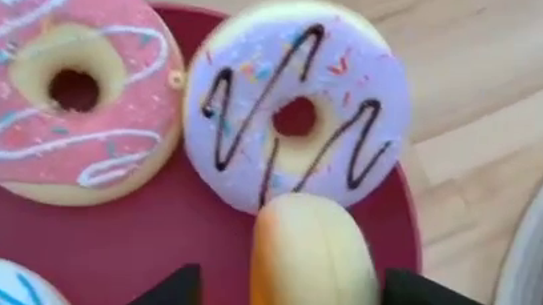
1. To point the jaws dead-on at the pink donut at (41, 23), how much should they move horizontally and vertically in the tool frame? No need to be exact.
left by 0.08 metres and up by 0.07 metres
